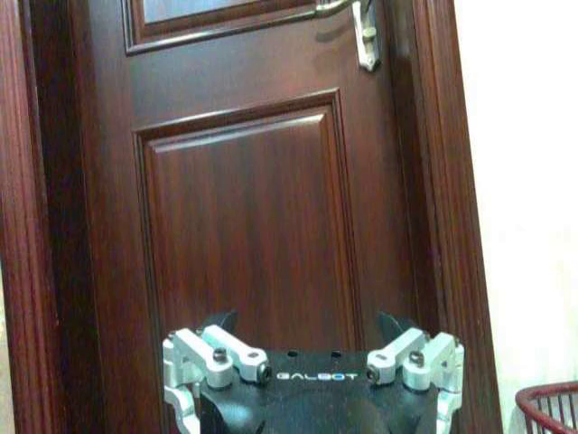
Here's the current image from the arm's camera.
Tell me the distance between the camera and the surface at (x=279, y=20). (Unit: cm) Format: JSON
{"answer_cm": 63.6}

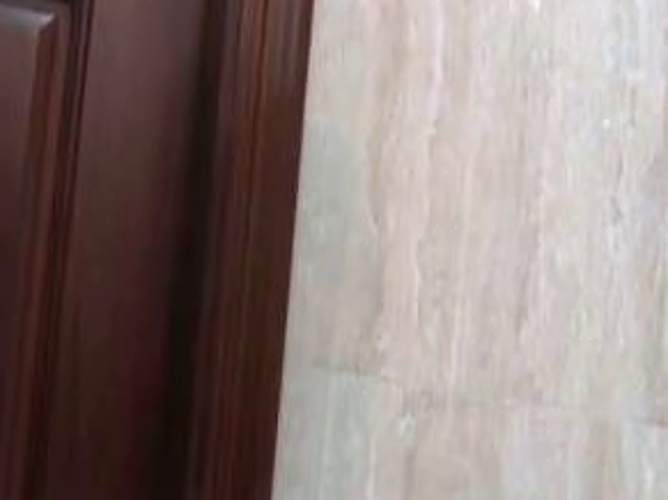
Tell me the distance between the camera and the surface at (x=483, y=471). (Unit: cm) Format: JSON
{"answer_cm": 75.8}

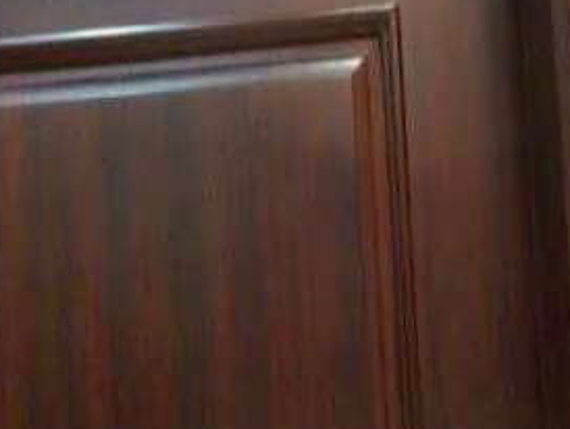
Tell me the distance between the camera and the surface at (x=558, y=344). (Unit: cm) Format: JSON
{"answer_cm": 56.7}

